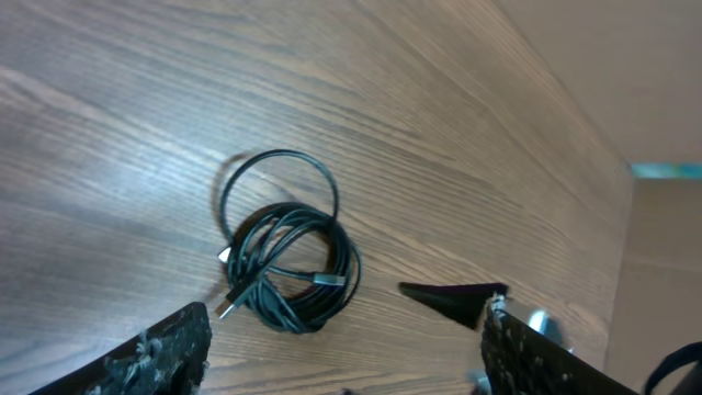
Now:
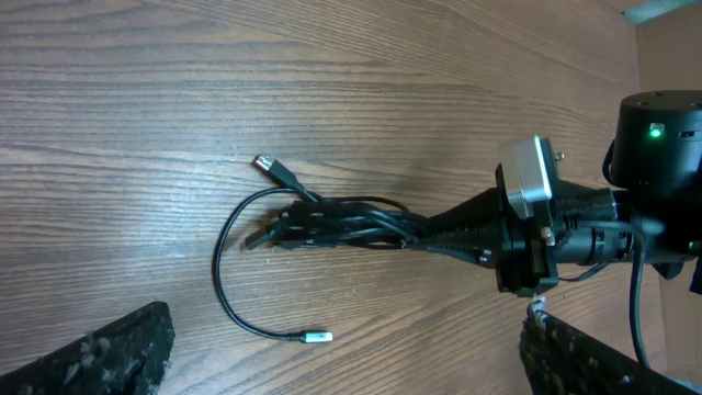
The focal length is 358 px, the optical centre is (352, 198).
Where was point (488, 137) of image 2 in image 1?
[487, 234]
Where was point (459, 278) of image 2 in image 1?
[420, 356]
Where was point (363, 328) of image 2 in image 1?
[318, 376]
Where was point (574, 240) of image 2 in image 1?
hidden
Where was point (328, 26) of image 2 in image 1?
[386, 90]
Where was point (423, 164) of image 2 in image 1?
[424, 238]
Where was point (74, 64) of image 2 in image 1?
[162, 44]
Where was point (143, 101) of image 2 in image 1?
[206, 97]
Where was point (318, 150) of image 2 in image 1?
[339, 194]
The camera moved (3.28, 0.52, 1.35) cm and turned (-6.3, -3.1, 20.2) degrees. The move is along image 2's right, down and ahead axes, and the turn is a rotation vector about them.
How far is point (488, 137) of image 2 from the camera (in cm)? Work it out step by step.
Same point in image 1: (487, 234)
Lens distortion: small
Without the rotation = (487, 234) rotated by (6.3, 3.1, -20.2) degrees = (507, 142)
Parallax in x = 507 - 488 = 19 px
Pixels from centre = 507 - 352 = 155 px
Depth = (focal length * move right - pixels from centre * move ahead) / parallax = (358 * 3.28 - 155 * 1.35) / 19 = (1174.24 - 209.25) / 19 = 964.99 / 19 = 50.8 cm
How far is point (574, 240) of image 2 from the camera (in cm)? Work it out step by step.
Same point in image 1: hidden, so can't triangulate
Estimated depth ~ 25.7 cm
